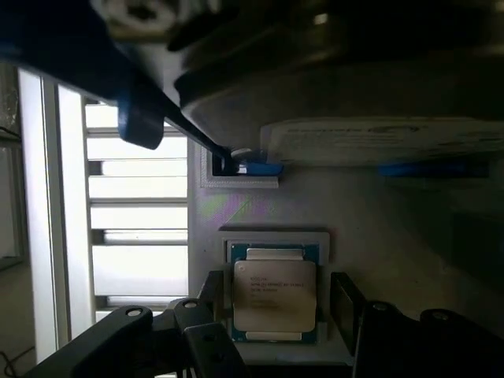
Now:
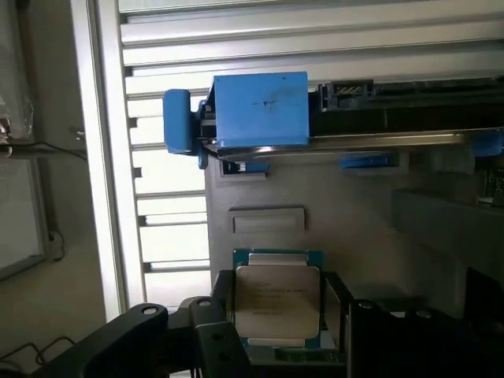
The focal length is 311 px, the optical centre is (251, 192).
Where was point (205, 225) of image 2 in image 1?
[184, 247]
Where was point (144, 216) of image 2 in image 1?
[100, 231]
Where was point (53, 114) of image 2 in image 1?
hidden
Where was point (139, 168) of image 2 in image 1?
[99, 163]
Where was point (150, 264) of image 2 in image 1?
[105, 297]
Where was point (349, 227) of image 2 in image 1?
[391, 262]
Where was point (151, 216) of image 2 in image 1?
[110, 231]
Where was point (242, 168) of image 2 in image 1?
[242, 169]
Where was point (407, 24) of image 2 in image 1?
out of view
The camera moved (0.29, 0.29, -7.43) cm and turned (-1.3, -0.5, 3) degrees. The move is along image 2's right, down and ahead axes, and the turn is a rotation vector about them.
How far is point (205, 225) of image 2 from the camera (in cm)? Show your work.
In image 1: (184, 247)
Lens distortion: small
Corrected for the turn = (184, 247) rotated by (1.3, 0.5, -3) degrees = (190, 243)
Shift in y = 243 - 225 = 18 px
Pixels from centre = 243 - 192 = 51 px
Depth = (focal length × move down - pixels from centre × move ahead) / shift = (311 × 0.29 - 51 × (-7.43)) / 18 = (90.19 - (-378.93)) / 18 = 469.12 / 18 = 26.1 cm
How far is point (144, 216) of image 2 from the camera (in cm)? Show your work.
In image 1: (100, 231)
Lens distortion: small
Corrected for the turn = (100, 231) rotated by (1.3, 0.5, -3) degrees = (106, 231)
Shift in x = 106 - 144 = -38 px
Pixels from centre = 106 - 251 = -145 px
Depth = (focal length × move right - pixels from centre × move ahead) / shift = (311 × 0.29 - (-145) × (-7.43)) / (-38) = (90.19 - 1077.35) / (-38) = -987.16 / (-38) = 26.0 cm
